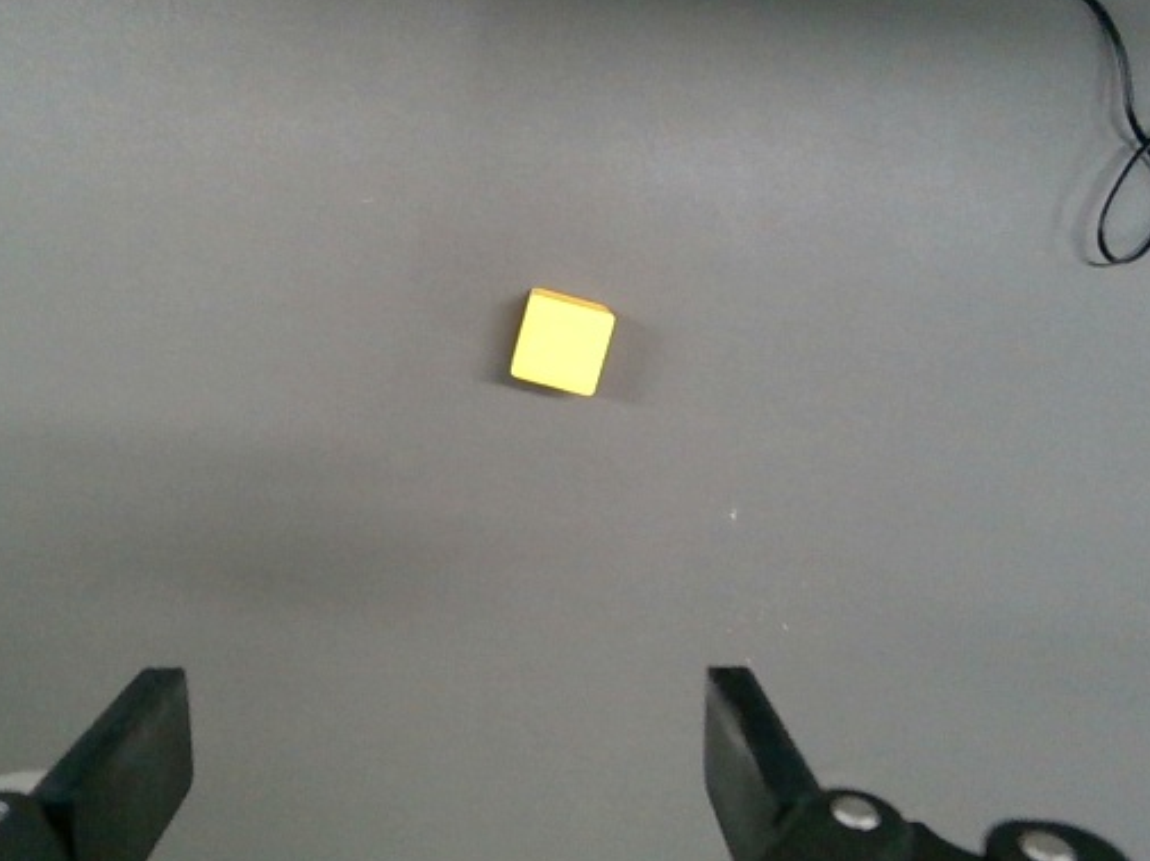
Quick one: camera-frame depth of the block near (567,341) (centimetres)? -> 51.0 centimetres.
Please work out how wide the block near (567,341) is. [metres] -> 0.053 metres.
